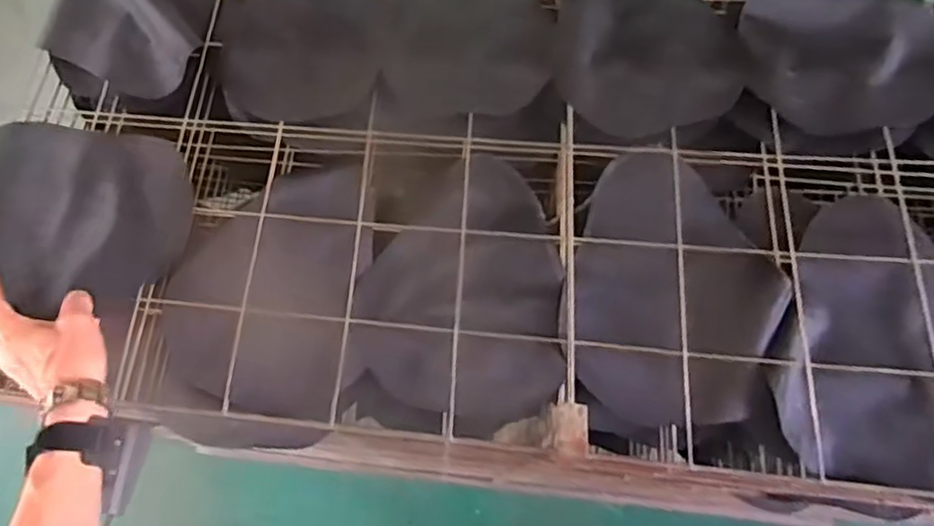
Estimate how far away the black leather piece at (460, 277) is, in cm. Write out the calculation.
Edge pixels: (473, 154), (473, 430)
Real size ≈ 26.3 cm
Apparent size = 430 − 154 = 276 px
Focal length ≈ 650 px
Distance = focal length × real size / apparent size = 650 × 26.3 / 276 = 61.9 cm
